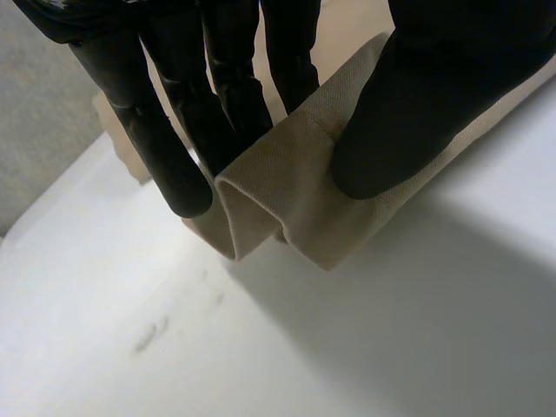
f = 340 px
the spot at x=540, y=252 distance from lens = 4.5 inches
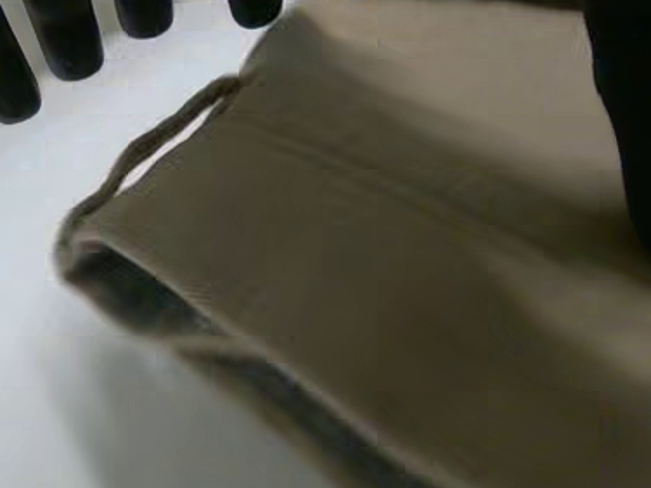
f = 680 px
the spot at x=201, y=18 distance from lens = 23.6 inches
